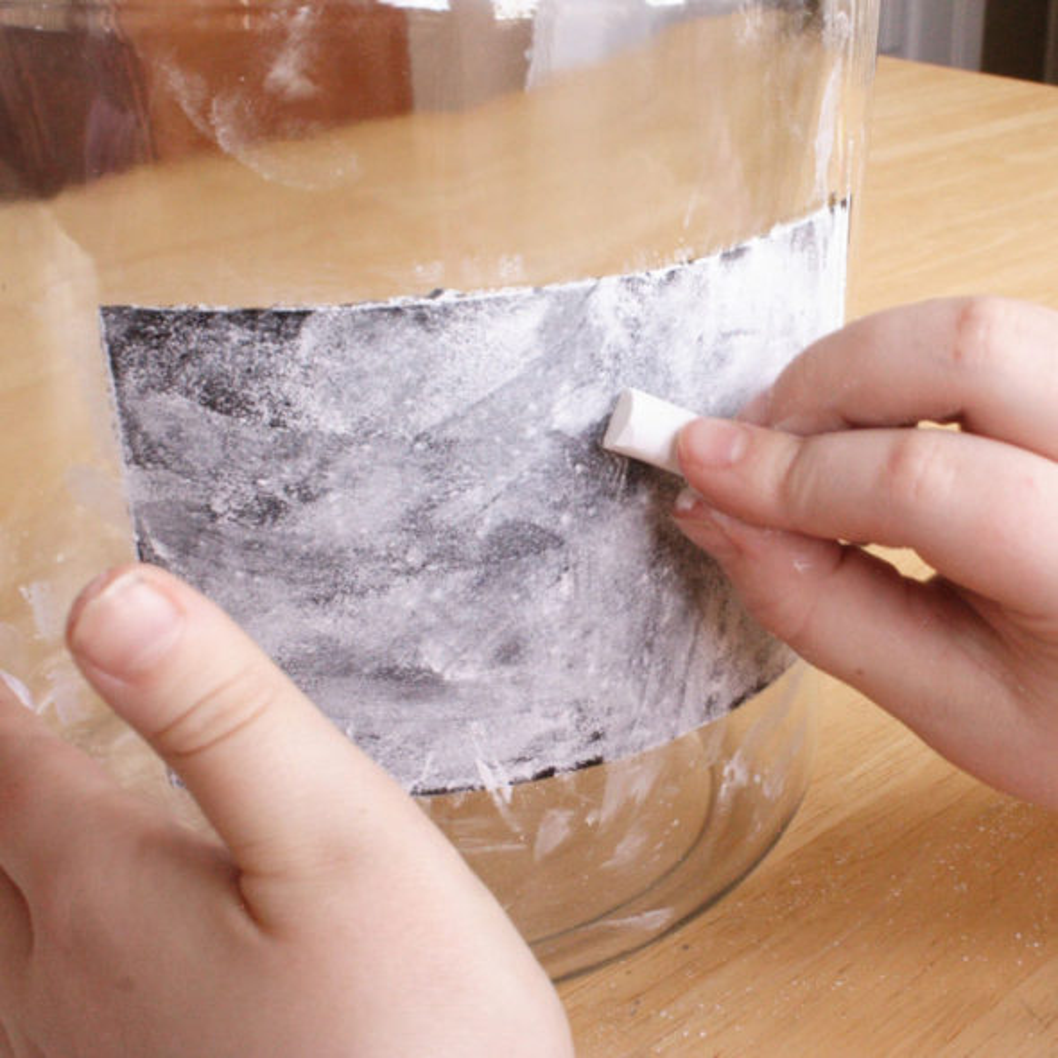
**The piece of white chalk — depth?**
About 33.9 centimetres.

**Any idea how far the chalkboard label at <468, 497> is from the piece of white chalk at <646, 429>?**
About 3.1 centimetres.

**How much farther than the point at <121, 657> is the point at <1049, 691> from the camera?**
About 8.0 centimetres.

**the point at <192, 728> vs the chalkboard label, which is further away**
The chalkboard label.

**distance camera the point at <246, 718>**
About 29.0 centimetres.

